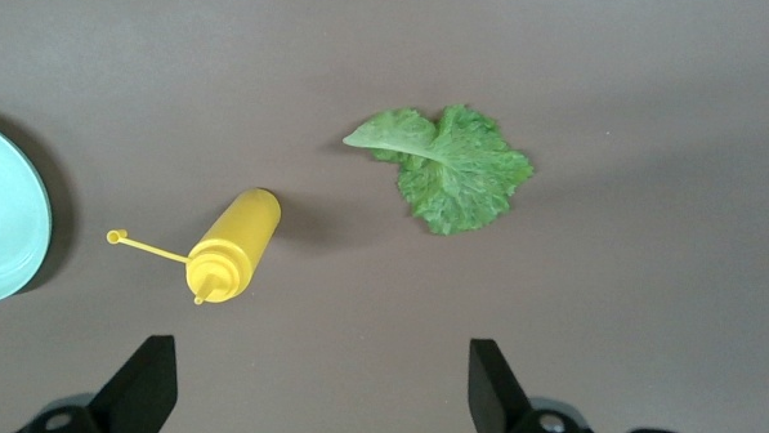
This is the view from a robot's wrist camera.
| gripper nearer the yellow bottle vs the leaf | the yellow bottle |
